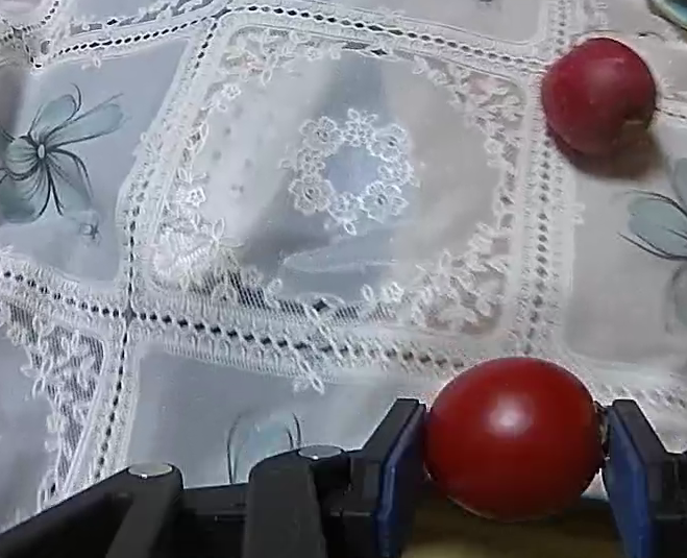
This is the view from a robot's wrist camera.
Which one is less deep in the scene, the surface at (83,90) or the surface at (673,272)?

The surface at (673,272)

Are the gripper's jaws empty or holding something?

Holding something

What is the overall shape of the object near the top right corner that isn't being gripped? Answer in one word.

Round

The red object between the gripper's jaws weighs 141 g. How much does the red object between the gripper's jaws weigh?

141 g

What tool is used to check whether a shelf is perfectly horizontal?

A spirit level

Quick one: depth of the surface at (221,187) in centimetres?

25.5 cm

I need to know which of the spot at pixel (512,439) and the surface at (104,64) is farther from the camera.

The surface at (104,64)

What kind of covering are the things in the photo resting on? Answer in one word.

Tablecloth

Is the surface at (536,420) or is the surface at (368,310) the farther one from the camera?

The surface at (368,310)

